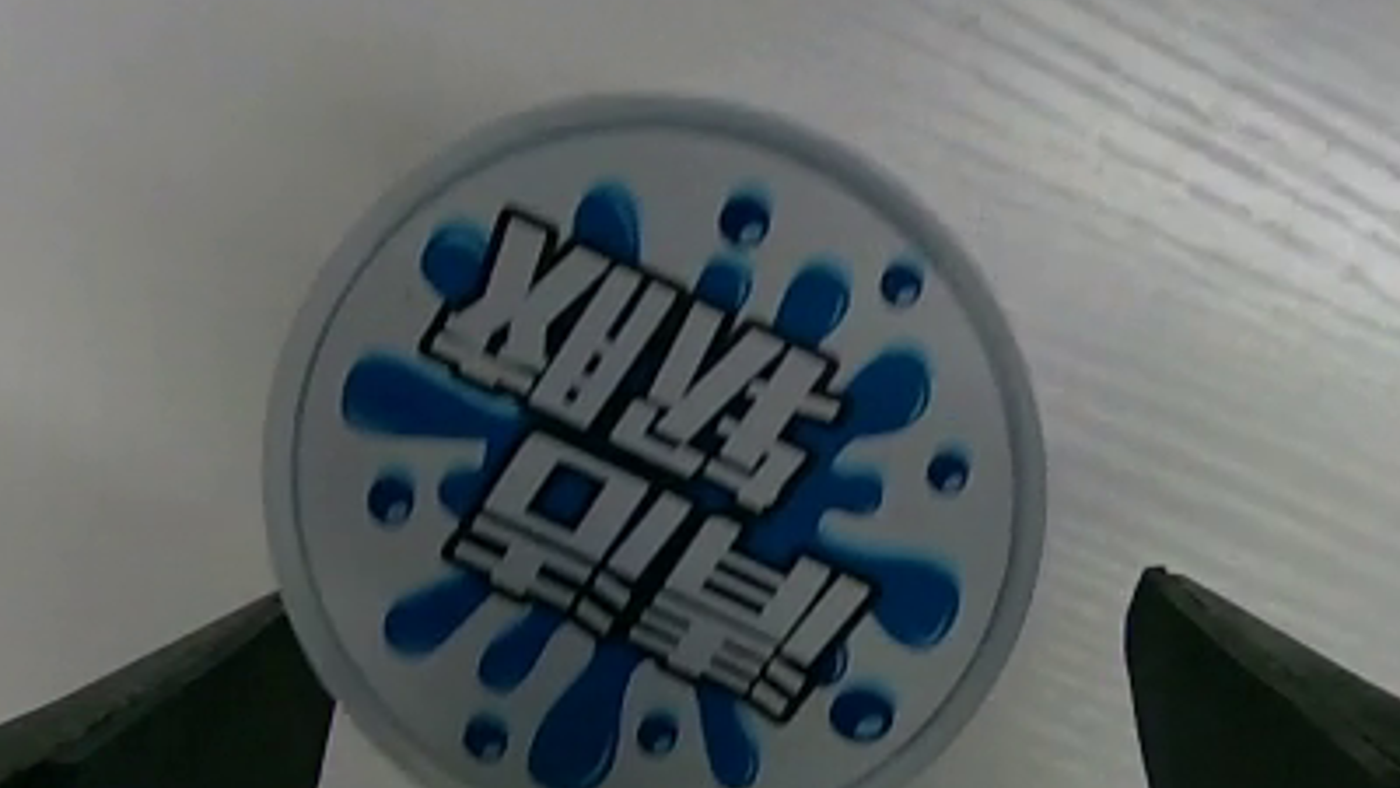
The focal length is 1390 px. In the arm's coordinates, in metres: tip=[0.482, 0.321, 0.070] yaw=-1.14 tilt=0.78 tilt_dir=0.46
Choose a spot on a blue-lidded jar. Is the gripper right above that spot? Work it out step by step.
Blue-lidded jar: pixel (659, 474)
Going straight down, the gripper lands at: (728, 609)
Gap right in the picture ≈ -0.002 m
Gap up in the picture ≈ 0.020 m
Picture right, in the arm's axes = (cos(yaw), sin(yaw)) = (cos(-1.14), sin(-1.14)) = (0.418, -0.909)
Picture up, in the arm's axes = (-sin(yaw), cos(yaw)) = (0.909, 0.418)
Move = gap right × picture right + gap up × picture up = -0.002 × (0.418, -0.909) + 0.020 × (0.909, 0.418) = (0.017, 0.010) m
Target = tip + move = (0.482, 0.321) + (0.017, 0.010) = (0.499, 0.331) m
Distance to move = √(0.017² + 0.010²) = 0.01972 m
Lined up (within 0.02 m)? 0.01972 < 0.02, so yes
